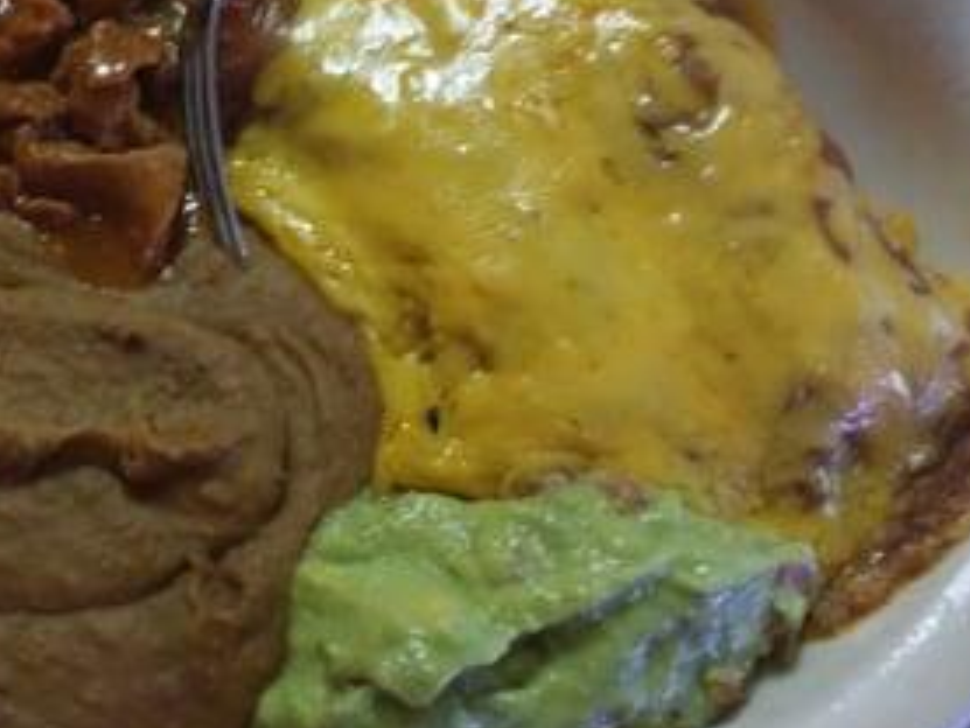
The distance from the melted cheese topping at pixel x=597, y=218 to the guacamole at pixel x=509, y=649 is 7.9 cm.
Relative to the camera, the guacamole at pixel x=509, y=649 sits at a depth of 41.6 cm.
